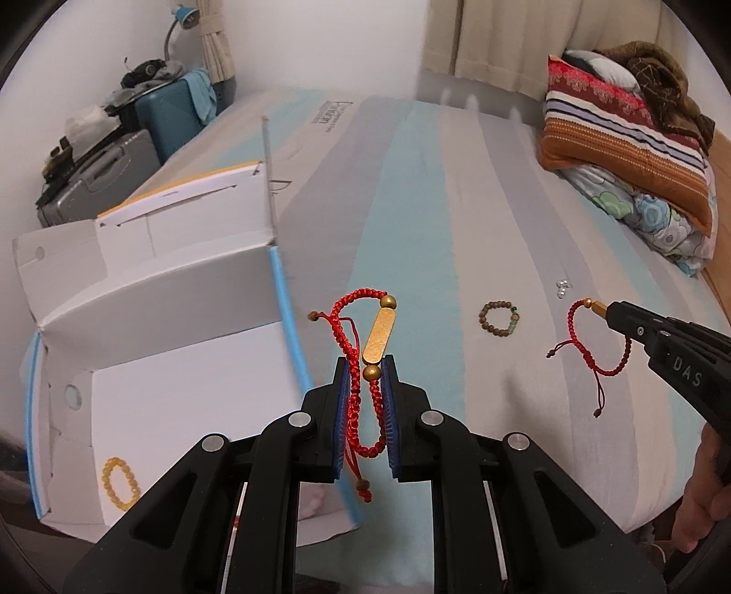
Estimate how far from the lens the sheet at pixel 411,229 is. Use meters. ~0.437 m
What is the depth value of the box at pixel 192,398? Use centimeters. ~25.4 cm
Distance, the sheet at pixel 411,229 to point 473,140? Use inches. ~21.1 in
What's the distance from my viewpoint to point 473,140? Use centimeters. ~71.5 cm
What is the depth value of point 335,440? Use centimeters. ~7.3 cm
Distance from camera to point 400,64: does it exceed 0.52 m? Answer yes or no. yes
